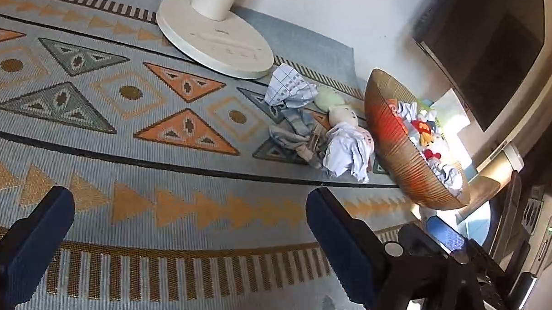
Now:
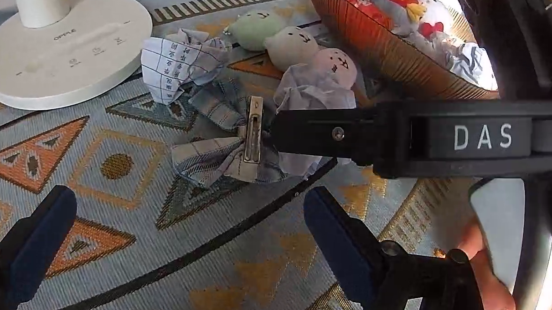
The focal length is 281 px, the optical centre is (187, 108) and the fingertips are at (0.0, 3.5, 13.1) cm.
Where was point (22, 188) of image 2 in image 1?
[177, 94]
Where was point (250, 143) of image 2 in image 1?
[311, 144]
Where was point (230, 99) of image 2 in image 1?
[305, 121]
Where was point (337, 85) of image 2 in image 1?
[365, 147]
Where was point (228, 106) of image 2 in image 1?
[303, 123]
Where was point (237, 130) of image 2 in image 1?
[305, 136]
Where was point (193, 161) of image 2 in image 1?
[281, 135]
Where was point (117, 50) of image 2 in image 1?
[253, 61]
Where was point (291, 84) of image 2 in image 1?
[339, 132]
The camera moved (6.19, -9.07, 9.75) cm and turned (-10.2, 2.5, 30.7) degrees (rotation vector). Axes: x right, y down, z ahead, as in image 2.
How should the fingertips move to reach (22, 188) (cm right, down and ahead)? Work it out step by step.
Same point in image 1: (177, 94)
Lens distortion: too large to triangulate
Estimated depth ≈ 13.9 cm
Right of the camera ≈ -9.7 cm
Down from the camera ≈ 4.7 cm
Offset = (right, down, depth) - fingertips = (-9.7, 4.7, 13.9) - (0.0, 3.5, 13.1) = (-9.7, 1.2, 0.8) cm
Between the fingers? no
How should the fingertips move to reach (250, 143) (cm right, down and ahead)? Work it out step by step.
Same point in image 1: (311, 144)
Lens distortion: small
Without the rotation = (311, 144) rotated by (10.2, -2.5, -30.7) degrees = (287, 31)
Parallax in y = 31 - 143 = -112 px
Pixels from centre = 31 - 108 = -77 px
Depth = (focal length * move down - pixels from centre * move ahead) / parallax = (281 * (-9.07) - (-77) * 9.75) / (-112) = (-2548.67 - (-750.75)) / (-112) = -1797.92 / (-112) = 16.1 cm
Right of the camera = (x - centre x) * depth / focal length = (250 - 187) * 16.1 / 281 = 3.6 cm
Down from the camera = (y - centre y) * depth / focal length = (143 - 108) * 16.1 / 281 = 2.0 cm
Offset = (right, down, depth) - fingertips = (3.6, 2.0, 16.1) - (0.0, 3.5, 13.1) = (3.6, -1.5, 3.0) cm
Between the fingers? no
